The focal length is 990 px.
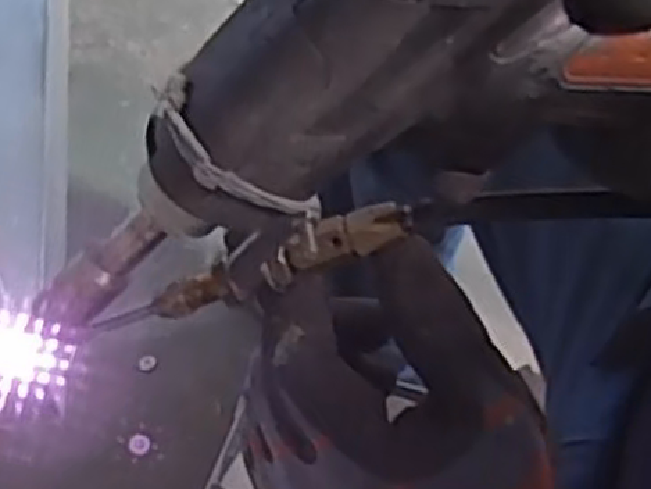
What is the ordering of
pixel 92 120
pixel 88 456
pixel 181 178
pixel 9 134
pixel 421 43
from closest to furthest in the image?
pixel 421 43, pixel 181 178, pixel 9 134, pixel 88 456, pixel 92 120

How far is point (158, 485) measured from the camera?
96.9 centimetres

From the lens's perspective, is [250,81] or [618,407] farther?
[618,407]

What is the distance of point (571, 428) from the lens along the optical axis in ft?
1.512

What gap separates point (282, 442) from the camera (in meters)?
0.315

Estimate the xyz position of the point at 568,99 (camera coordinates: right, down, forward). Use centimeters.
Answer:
(6.1, -3.6, 24.6)

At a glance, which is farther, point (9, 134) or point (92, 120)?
point (92, 120)

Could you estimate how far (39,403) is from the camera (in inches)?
14.17

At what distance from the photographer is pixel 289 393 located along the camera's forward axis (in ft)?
0.988

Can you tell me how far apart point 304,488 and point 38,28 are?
228mm

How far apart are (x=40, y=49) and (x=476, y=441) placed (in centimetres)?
24.1

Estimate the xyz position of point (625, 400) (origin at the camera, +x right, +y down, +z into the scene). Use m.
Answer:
(0.137, 0.071, 0.449)

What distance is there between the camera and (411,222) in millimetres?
300

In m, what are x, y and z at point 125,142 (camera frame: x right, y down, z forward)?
(-0.243, -0.124, 1.203)

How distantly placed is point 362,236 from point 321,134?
0.233 feet

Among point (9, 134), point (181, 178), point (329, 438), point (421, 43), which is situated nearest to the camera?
point (421, 43)

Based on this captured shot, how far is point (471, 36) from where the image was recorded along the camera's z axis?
21.6 centimetres

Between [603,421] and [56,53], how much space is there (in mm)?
291

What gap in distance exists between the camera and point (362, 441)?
30.1 cm

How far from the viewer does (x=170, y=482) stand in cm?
97.4

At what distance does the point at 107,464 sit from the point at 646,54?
2.690ft

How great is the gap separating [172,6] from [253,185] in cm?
115.9

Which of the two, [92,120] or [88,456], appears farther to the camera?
[92,120]
